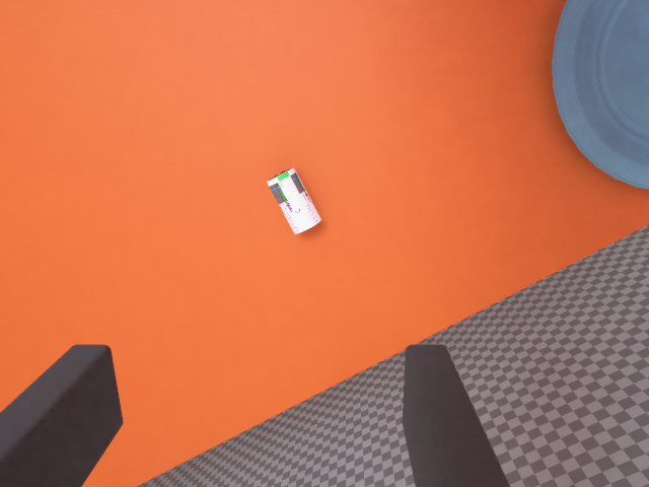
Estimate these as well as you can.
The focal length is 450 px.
the battery at (x=294, y=200) observed depth = 36.9 cm
sensor-to-surface at (x=123, y=410) distance = 45.8 cm
depth at the surface at (x=573, y=297) = 93.2 cm
the battery at (x=294, y=200) to the surface at (x=210, y=455) straight line = 105.1 cm
